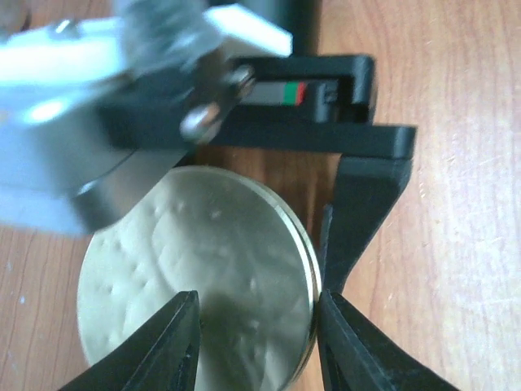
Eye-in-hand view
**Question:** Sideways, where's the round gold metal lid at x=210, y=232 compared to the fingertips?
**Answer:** left: 0.017 meters

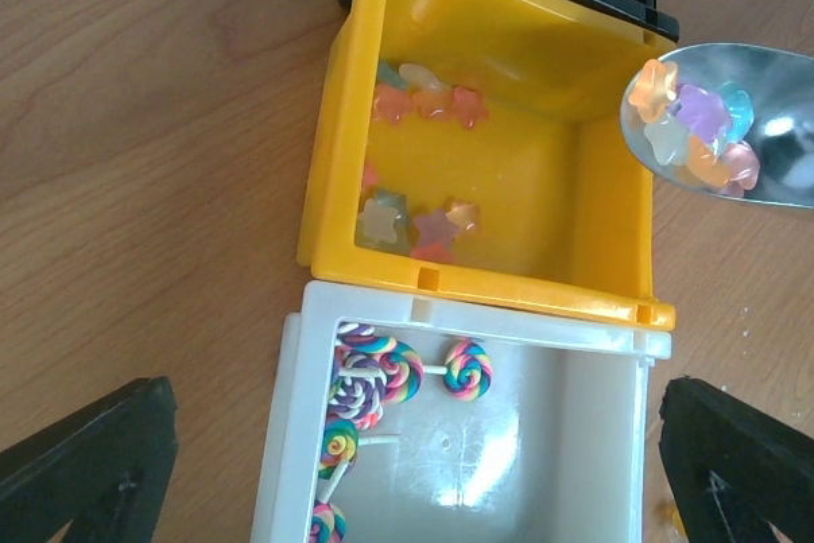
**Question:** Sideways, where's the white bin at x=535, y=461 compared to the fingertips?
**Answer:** right: 0.057 meters

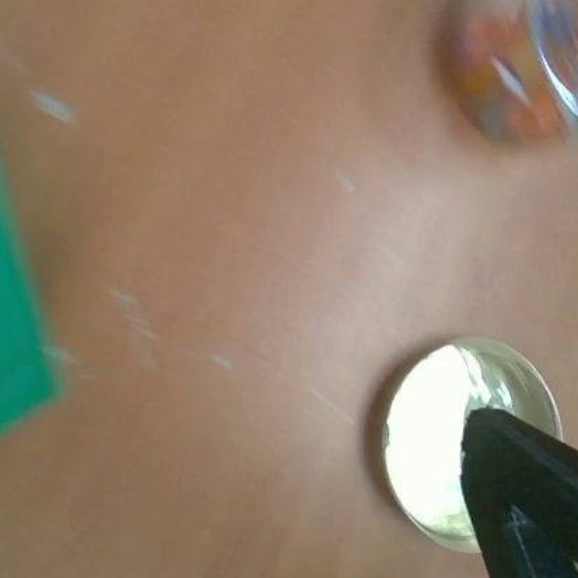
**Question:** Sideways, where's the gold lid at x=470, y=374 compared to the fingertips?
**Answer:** right: 0.112 meters

